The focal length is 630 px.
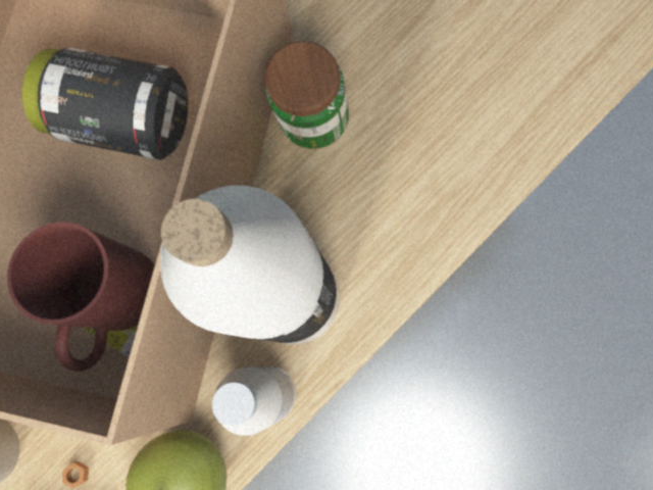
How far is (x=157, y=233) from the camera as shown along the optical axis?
24.44 inches

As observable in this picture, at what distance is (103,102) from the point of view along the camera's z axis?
559mm

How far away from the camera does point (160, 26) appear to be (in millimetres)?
662

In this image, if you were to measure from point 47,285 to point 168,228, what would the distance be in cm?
31.3

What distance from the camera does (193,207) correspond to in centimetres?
29.6

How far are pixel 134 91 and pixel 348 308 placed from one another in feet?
0.892

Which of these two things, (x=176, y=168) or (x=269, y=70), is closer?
(x=269, y=70)

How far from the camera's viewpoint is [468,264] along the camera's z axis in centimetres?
131.8

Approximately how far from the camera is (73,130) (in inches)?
22.80

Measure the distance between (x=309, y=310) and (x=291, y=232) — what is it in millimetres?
92

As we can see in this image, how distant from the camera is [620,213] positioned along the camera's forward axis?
1.304 meters

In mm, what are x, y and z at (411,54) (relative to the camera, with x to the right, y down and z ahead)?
(87, -193, 632)

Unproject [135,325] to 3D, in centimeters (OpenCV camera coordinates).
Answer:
(-17.9, 7.5, 59.9)

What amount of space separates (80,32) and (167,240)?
1.545ft

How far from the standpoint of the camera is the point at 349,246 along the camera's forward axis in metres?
0.602

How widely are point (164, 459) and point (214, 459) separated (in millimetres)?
41

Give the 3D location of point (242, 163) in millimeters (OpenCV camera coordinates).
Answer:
(-76, -74, 574)

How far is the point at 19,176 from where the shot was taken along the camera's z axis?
2.119 feet

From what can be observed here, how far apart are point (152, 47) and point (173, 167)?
0.133m
